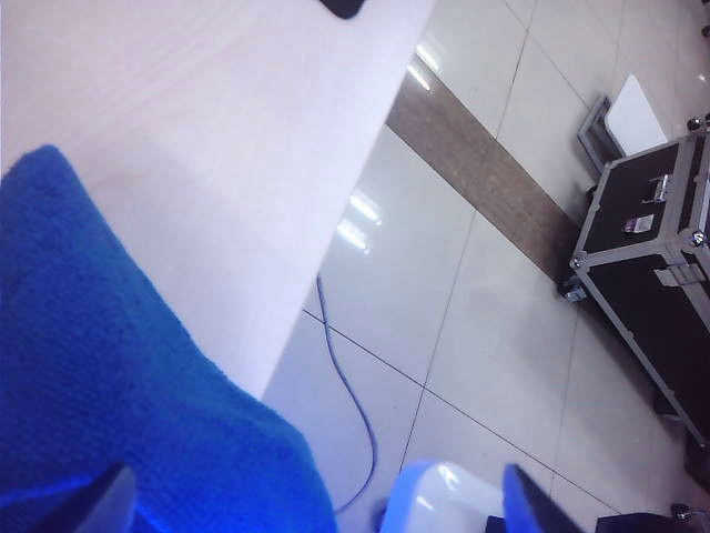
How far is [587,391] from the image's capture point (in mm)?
1868

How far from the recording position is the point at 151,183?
0.228 meters

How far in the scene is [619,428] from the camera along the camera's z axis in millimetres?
1955

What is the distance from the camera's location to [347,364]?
1236 mm

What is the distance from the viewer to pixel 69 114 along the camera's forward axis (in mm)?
212

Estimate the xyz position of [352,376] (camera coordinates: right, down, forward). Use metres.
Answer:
(-0.030, 0.268, 1.236)

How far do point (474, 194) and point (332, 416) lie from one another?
2.910 ft

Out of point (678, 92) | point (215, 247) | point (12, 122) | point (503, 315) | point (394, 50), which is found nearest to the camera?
point (12, 122)

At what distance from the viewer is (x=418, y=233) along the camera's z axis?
1.480m

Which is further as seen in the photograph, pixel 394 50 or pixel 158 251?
pixel 394 50

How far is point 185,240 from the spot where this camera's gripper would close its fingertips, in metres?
0.164

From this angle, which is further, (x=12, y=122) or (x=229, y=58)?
(x=229, y=58)

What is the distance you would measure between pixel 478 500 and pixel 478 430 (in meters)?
1.233

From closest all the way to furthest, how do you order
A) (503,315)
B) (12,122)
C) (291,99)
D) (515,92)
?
(12,122) → (291,99) → (503,315) → (515,92)

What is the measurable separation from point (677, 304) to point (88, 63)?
75.34 inches

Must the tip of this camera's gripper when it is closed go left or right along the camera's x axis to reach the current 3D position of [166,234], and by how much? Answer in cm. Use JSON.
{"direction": "left", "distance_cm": 8.0}

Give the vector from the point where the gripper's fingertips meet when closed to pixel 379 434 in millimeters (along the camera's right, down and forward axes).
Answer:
(48, 376, 1157)

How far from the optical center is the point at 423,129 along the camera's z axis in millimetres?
1583

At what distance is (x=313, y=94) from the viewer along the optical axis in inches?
11.63

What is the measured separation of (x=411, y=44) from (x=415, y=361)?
109.9 centimetres

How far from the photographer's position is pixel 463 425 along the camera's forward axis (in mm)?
1436

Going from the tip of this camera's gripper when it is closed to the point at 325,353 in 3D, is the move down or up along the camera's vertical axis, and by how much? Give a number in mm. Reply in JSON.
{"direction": "down", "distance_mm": 167}

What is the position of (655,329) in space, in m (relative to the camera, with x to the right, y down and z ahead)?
(1.062, 0.224, 1.851)

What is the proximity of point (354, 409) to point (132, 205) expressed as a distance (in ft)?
3.512

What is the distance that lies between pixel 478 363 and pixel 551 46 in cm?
149.5

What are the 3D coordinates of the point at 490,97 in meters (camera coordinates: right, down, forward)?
(0.461, -0.623, 1.845)

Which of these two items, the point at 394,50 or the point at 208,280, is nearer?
the point at 208,280
